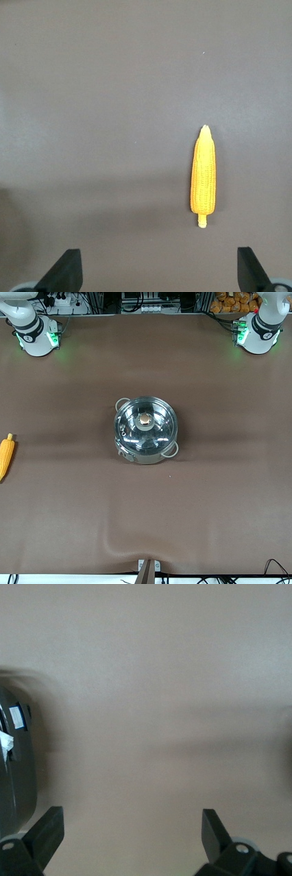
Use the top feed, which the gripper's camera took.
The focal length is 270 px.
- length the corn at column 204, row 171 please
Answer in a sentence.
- A ruler laid along the corn at column 204, row 171 would read about 0.210 meters.
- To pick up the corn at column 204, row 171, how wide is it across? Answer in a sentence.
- The width across the corn at column 204, row 171 works out to 0.049 meters.
